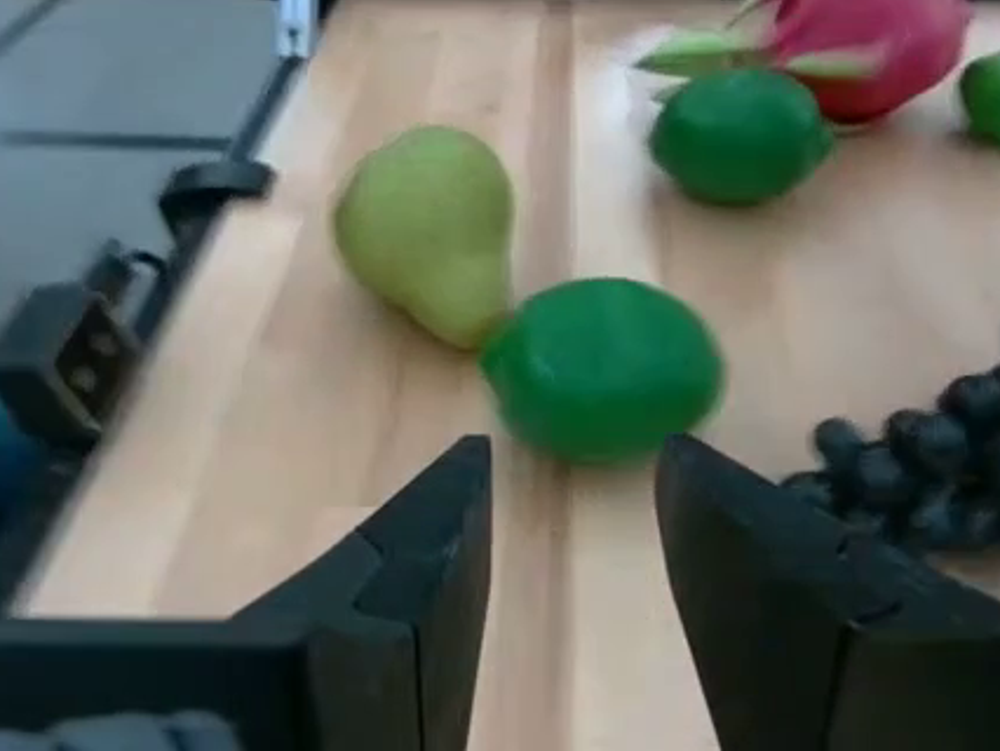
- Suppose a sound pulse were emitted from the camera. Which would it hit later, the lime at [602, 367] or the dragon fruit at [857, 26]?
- the dragon fruit
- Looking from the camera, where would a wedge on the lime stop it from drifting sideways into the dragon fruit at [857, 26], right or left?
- right
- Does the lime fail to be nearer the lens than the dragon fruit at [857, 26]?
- no
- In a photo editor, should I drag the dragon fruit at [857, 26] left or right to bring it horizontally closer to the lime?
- left
